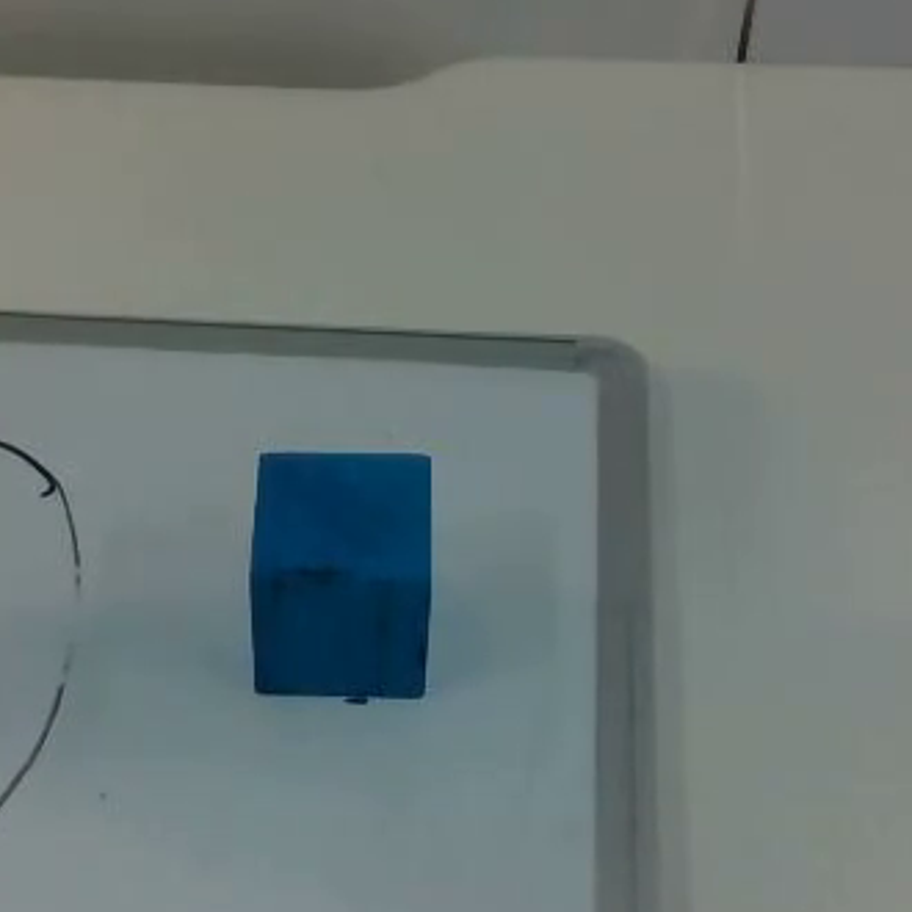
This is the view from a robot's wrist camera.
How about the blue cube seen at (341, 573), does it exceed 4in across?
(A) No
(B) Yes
(A) No
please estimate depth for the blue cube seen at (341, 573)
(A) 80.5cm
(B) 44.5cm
(B) 44.5cm
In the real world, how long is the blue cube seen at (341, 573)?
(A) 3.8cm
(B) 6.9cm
(B) 6.9cm
